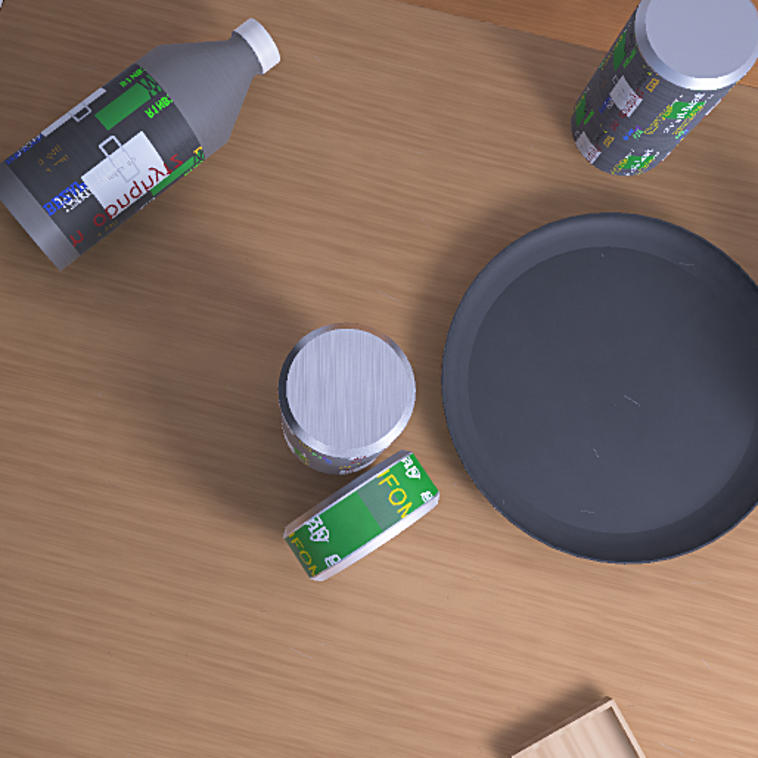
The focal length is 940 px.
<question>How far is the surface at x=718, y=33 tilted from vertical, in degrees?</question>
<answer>90</answer>
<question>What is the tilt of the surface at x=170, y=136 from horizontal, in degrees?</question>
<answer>43</answer>
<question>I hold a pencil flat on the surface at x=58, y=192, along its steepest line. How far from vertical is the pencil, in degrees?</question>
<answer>69</answer>
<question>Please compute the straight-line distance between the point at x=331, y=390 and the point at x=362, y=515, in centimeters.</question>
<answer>7</answer>
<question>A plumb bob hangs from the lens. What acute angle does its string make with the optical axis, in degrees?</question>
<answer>11</answer>
